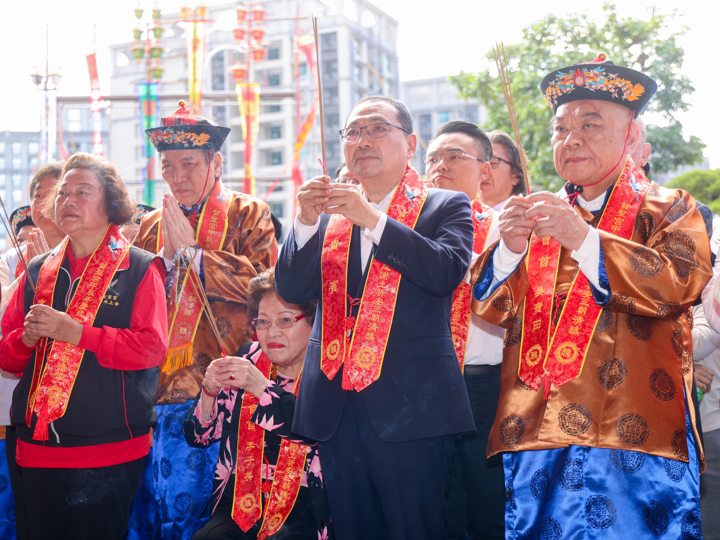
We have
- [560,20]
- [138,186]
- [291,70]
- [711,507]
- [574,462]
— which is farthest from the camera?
[291,70]

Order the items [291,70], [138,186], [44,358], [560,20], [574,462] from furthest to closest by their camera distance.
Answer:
[291,70] > [138,186] > [560,20] > [44,358] > [574,462]

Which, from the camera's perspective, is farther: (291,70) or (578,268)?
(291,70)

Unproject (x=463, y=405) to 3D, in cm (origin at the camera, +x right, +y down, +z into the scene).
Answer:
(28, 36, 187)

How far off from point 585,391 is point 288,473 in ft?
3.66

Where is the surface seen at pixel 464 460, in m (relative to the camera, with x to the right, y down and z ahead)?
(0.40, 0.73, 2.65)

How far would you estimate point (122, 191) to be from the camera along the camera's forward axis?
2.75 meters

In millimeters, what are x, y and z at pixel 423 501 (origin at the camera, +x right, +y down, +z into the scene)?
(169, 618, 1844)

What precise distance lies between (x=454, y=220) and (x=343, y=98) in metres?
31.3

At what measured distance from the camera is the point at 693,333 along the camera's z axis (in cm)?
284

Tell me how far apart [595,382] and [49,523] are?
1856 mm

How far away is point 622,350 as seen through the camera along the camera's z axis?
1845 millimetres

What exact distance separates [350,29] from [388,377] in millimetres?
31967

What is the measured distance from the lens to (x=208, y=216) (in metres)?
3.06

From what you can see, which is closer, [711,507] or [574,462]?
[574,462]

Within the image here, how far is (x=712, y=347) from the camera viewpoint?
2.83 m

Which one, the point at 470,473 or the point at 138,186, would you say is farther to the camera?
the point at 138,186

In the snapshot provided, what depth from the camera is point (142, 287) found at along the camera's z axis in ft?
8.51

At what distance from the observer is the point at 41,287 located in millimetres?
2603

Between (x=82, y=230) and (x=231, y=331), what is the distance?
29.3 inches

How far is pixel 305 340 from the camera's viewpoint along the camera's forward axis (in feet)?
8.51

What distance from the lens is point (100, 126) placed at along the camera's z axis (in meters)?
13.9

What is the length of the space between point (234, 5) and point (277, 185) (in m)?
7.06
